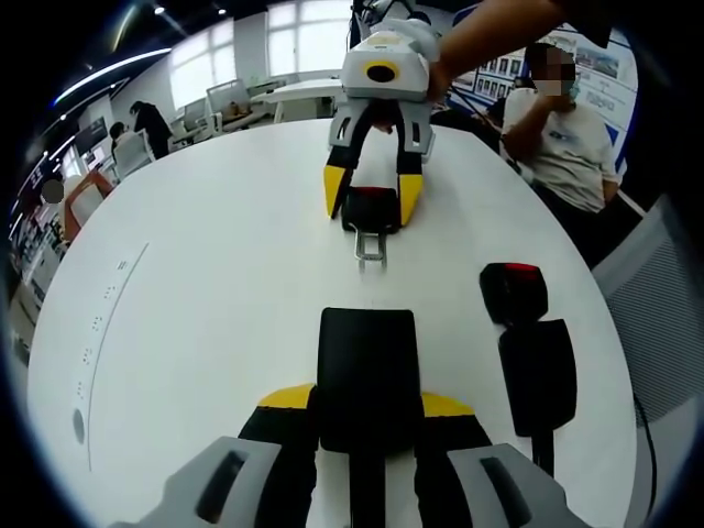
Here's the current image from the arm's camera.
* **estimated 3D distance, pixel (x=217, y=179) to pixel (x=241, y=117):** 86.3 inches.
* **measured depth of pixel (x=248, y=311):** 6.1 inches.
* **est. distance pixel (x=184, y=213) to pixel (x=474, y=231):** 14.0 inches.
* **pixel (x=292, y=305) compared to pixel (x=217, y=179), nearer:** Pixel (x=292, y=305).
